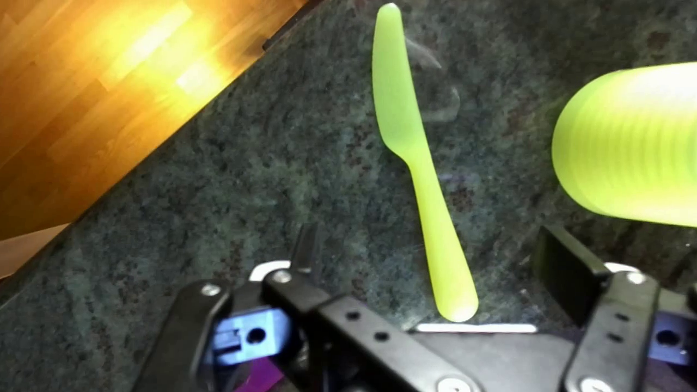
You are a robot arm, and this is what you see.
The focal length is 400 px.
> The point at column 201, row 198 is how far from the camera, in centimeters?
about 22.8 centimeters
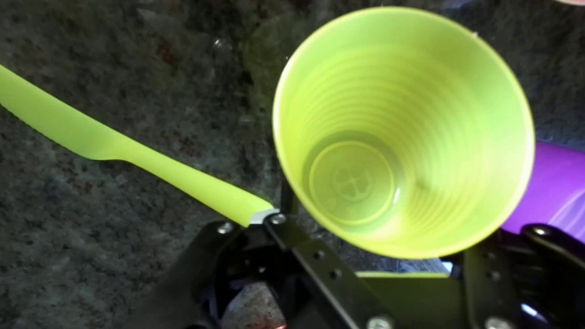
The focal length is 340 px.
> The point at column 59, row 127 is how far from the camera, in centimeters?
about 16.9 centimeters
